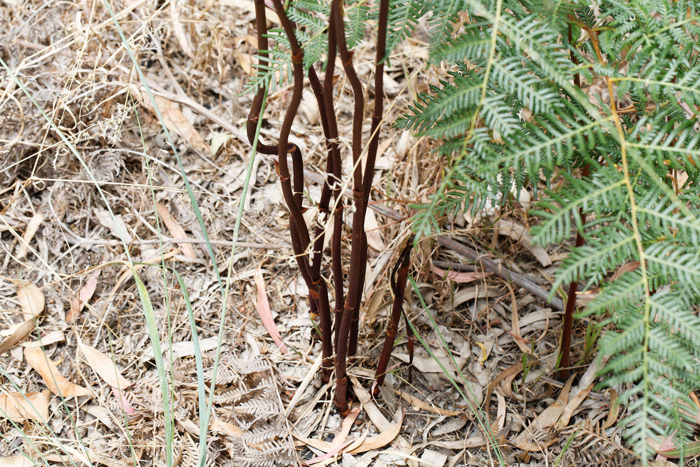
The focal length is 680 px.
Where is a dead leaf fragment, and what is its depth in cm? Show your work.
Position in the image: (544, 422)
Endpoints: (523, 449), (574, 375)
Apparent span = sqrt((574 - 523)**2 + (449 - 375)**2) = 90 px
Real span ~ 10.2 cm
Depth = focal length * real span / apparent span = 680 * 10.2 / 90 = 77.1 cm
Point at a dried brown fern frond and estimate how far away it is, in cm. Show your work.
Position in the image: (596, 447)
Endpoints: (562, 435), (638, 459)
Apparent span = sqrt((638 - 562)**2 + (459 - 435)**2) = 80 px
Real span ~ 8.7 cm
Depth = focal length * real span / apparent span = 680 * 8.7 / 80 = 73.9 cm
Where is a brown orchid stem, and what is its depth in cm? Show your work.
Position in the image: (573, 285)
Endpoints: (565, 378), (570, 25)
Apparent span = sqrt((570 - 565)**2 + (378 - 25)**2) = 353 px
Real span ~ 39.3 cm
Depth = focal length * real span / apparent span = 680 * 39.3 / 353 = 75.7 cm
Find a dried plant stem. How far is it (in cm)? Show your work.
Position in the image: (325, 215)
Endpoints: (311, 67), (325, 380)
Apparent span = sqrt((325 - 311)**2 + (380 - 67)**2) = 313 px
Real span ~ 33.0 cm
Depth = focal length * real span / apparent span = 680 * 33.0 / 313 = 71.7 cm
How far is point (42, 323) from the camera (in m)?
0.87
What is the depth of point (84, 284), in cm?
89.3
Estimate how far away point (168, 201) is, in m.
0.97
